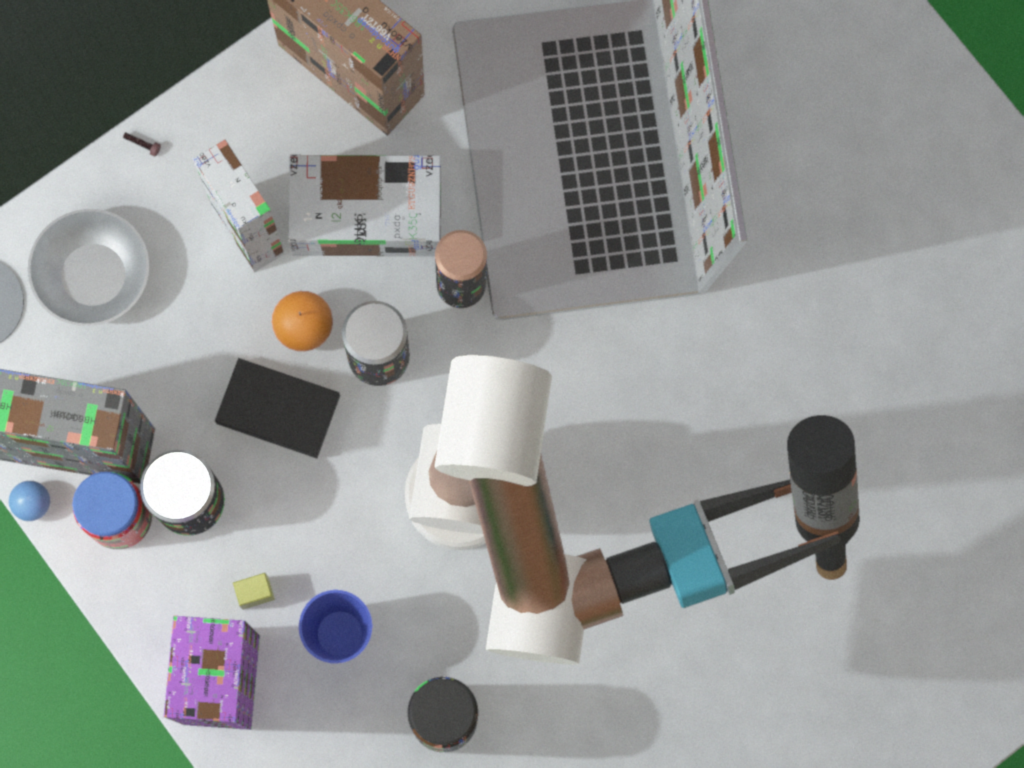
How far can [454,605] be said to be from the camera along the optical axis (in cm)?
237.6

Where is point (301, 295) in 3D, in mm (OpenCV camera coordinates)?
(-220, -93, 2385)

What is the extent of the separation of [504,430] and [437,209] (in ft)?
1.801

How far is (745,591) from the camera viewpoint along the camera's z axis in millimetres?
2386

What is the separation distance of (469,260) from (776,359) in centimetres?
36.2

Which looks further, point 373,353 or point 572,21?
point 572,21

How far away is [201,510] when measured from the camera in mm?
2282

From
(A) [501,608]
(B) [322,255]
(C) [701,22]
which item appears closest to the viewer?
(A) [501,608]

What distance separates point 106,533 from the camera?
2282 mm

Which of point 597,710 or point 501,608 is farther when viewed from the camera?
point 597,710

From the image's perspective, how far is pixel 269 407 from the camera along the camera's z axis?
2.390 metres

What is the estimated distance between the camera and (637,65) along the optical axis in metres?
2.482

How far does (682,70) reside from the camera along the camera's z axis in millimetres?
2393

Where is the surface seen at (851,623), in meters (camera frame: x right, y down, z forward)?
(0.355, 0.250, 2.381)

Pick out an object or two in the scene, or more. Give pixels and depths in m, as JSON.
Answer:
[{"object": "bowl", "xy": [88, 267], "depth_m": 2.435}]

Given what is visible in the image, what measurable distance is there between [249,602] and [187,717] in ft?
0.595

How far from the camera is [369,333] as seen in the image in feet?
7.567

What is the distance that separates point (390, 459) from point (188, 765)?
2.925ft
